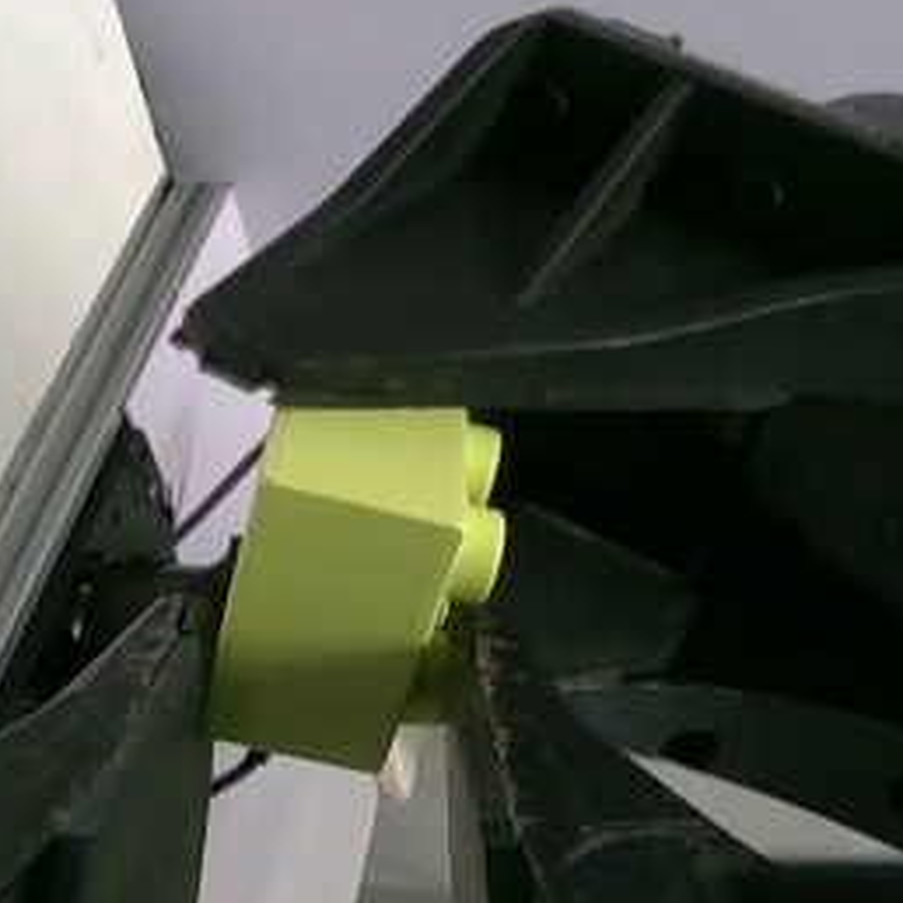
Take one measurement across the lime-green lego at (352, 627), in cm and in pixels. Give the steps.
Actual size: about 3.5 cm
Endpoints: (322, 756), (404, 412)
Apparent size = sqrt((404 - 322)^2 + (756 - 412)^2) = 354 px
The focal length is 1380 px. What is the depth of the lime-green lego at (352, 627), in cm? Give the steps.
Distance = focal length * actual size / apparent size = 1380 * 3.5 / 354 = 13.6 cm
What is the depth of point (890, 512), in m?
0.190
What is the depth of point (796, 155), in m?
0.171
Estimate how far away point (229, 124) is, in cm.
75.4
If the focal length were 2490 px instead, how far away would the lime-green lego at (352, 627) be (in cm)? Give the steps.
Distance = focal length * actual size / apparent size = 2490 * 3.5 / 354 = 24.6 cm
